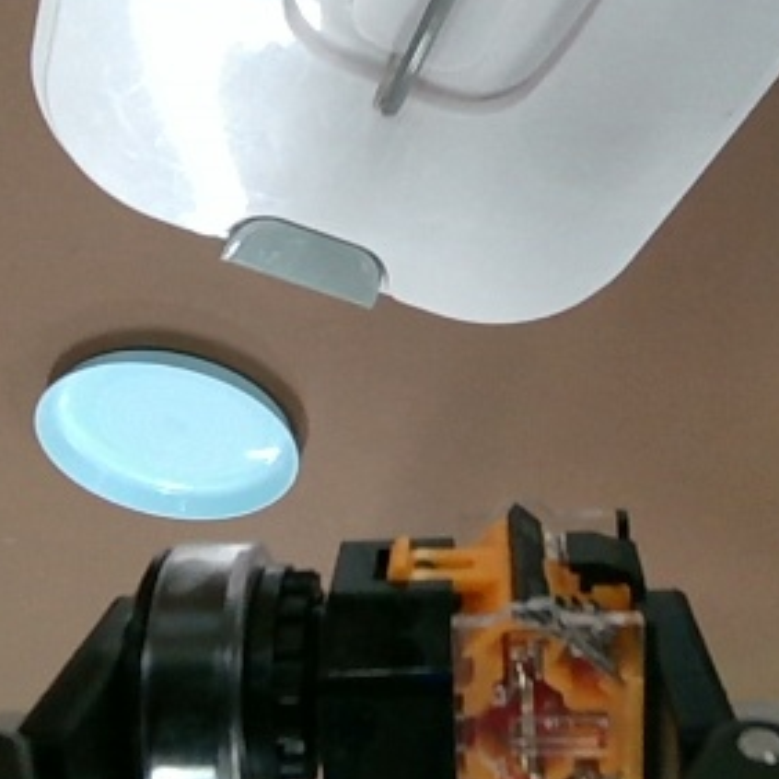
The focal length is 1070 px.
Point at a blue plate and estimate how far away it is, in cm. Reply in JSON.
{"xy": [158, 432], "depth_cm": 76.7}
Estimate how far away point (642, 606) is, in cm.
14.5
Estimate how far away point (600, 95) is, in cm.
37.0
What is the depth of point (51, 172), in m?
0.612
